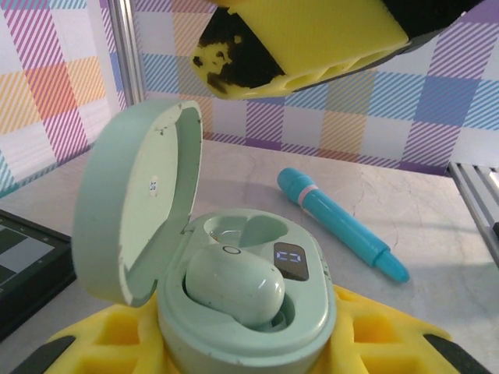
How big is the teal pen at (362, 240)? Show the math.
Actual size ~ 23.3 cm
Opposite edges: (281, 172), (408, 279)
Size in the image = sqrt((408 - 281)**2 + (279 - 172)**2) = 166 px
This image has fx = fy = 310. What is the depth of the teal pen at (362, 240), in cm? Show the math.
Distance from the camera = focal length * actual size / size in the image = 310 * 23.3 / 166 = 43.5 cm
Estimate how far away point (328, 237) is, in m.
0.415
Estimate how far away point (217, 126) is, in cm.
76.0
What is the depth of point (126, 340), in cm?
6.9
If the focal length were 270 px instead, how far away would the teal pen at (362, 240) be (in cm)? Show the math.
Distance from the camera = focal length * actual size / size in the image = 270 * 23.3 / 166 = 37.9 cm
